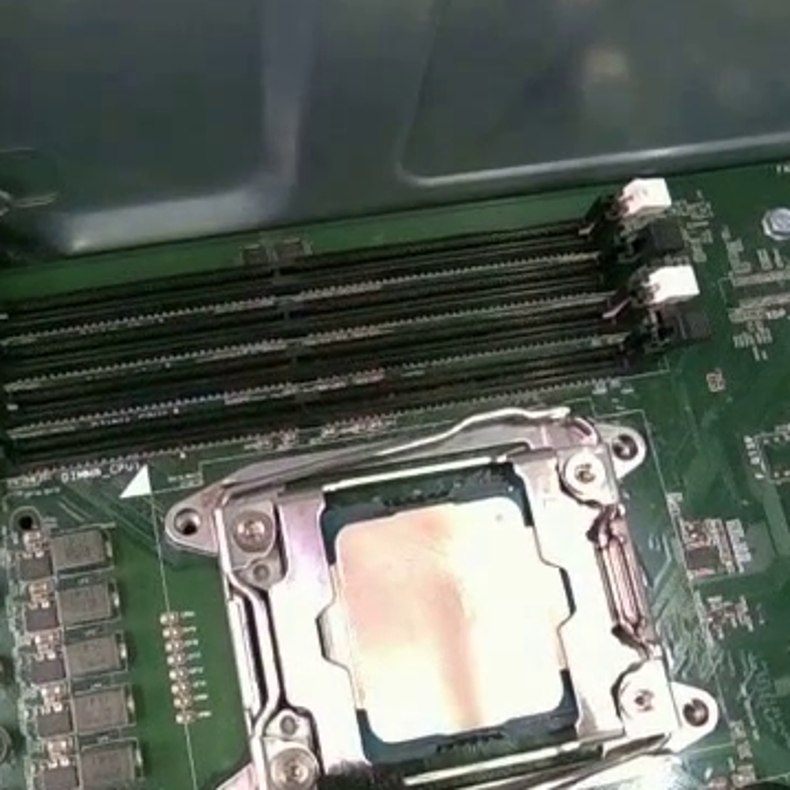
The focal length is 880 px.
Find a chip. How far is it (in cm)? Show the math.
Pixel: (95, 656)
Edge pixels: (66, 661), (122, 651)
Size in the image = sqrt((122 - 66)^2 + (661 - 651)^2) = 57 px
Actual size: about 1.1 cm
Depth = focal length * actual size / size in the image = 880 * 1.1 / 57 = 17.0 cm
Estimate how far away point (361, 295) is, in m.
0.19
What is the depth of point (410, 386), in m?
0.19
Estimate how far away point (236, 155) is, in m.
0.17
